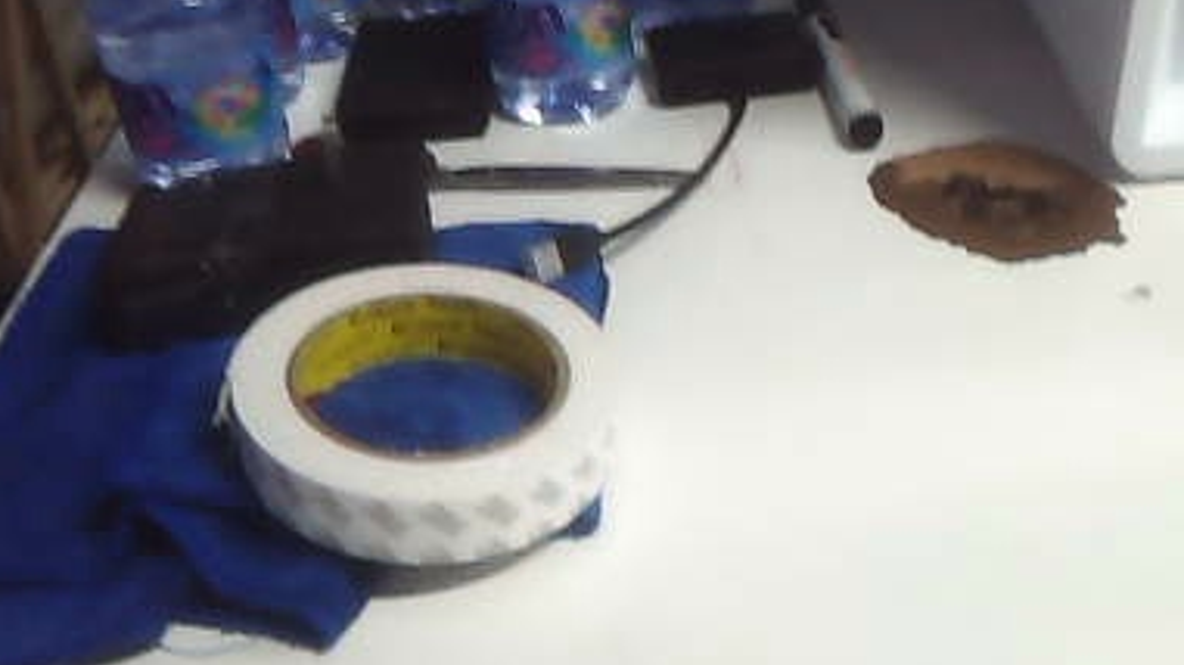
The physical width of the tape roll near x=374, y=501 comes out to 11.0 cm.
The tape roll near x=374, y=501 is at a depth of 38.9 cm.
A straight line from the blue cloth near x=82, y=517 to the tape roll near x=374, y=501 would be 11.3 cm long.
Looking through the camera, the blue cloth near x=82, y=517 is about 44.0 cm away.
